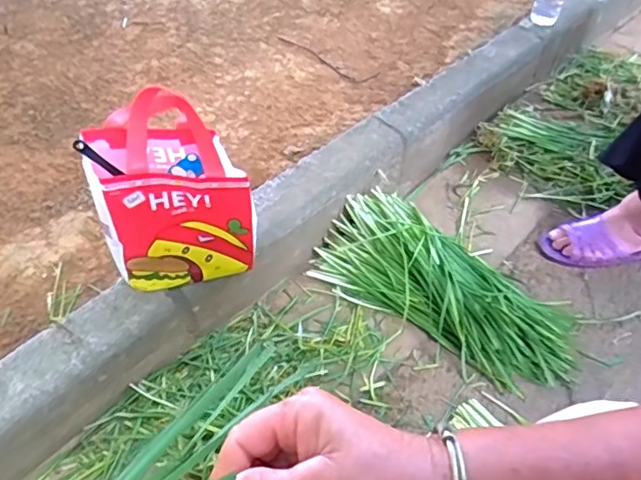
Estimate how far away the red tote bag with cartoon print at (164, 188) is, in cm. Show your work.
Edge pixels: (142, 88), (208, 280)
True span ≈ 27.8 cm
Apparent span = √((208 - 142)² + (280 - 88)²) = 203 px
Focal length ≈ 560 px
Depth = focal length · true span / apparent span = 560 · 27.8 / 203 = 76.7 cm
